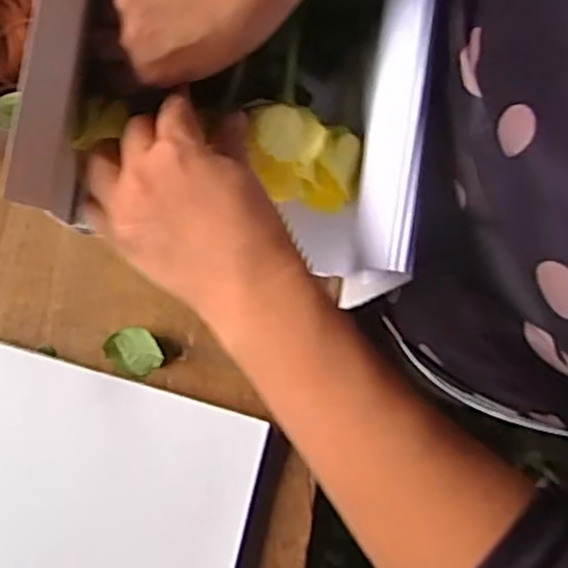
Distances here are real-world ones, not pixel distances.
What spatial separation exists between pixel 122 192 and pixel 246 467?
0.748ft

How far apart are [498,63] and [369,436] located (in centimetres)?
14.4

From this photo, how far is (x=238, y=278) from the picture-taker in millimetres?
289

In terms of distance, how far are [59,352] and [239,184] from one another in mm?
221

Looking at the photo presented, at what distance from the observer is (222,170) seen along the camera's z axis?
303mm

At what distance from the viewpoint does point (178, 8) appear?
0.309 meters

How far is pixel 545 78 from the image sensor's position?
249 millimetres

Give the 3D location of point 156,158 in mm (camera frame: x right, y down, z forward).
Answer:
(-56, -55, 302)

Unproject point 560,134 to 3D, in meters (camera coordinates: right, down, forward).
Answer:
(0.087, -0.050, 0.248)

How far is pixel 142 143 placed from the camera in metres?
0.313

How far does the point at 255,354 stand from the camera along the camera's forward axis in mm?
292

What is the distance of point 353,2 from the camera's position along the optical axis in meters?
0.383

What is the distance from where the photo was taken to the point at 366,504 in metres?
0.290

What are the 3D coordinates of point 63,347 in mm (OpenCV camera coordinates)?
(-147, 43, 460)

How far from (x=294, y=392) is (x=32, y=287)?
0.816 ft

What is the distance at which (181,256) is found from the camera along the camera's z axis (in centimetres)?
29.7

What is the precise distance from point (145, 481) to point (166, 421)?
0.040 meters

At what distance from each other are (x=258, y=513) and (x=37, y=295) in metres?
0.199
